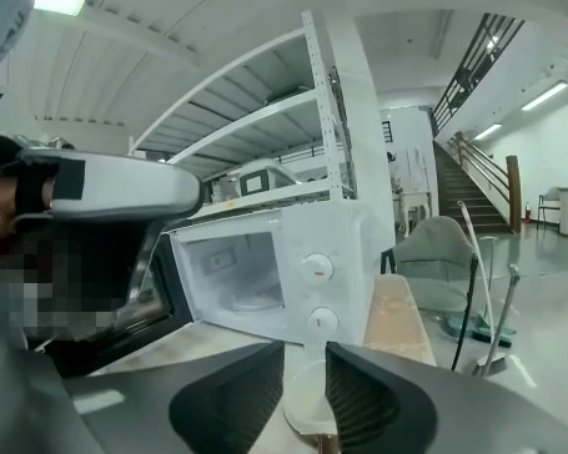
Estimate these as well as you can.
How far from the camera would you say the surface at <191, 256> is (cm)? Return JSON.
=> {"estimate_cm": 45.9}
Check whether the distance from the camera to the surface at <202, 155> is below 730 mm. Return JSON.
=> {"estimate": false}
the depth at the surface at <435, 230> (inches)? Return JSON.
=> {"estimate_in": 35.8}
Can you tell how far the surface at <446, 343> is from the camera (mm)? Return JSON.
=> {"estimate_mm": 784}
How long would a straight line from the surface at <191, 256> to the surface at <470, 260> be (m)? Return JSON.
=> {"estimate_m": 1.163}
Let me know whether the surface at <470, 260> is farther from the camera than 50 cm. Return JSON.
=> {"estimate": true}
